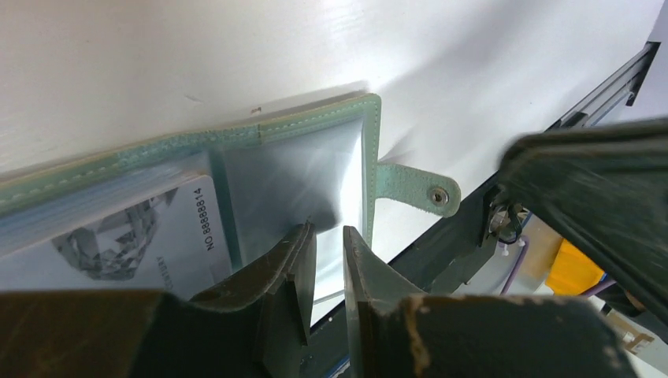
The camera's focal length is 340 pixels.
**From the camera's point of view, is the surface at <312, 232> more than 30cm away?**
nope

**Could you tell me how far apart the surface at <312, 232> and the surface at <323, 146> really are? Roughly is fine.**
Around 4cm.

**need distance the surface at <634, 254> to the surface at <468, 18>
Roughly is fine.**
14cm

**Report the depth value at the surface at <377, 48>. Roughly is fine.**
About 14cm from the camera.

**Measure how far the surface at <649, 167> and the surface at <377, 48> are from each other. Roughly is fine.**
They're about 10cm apart.

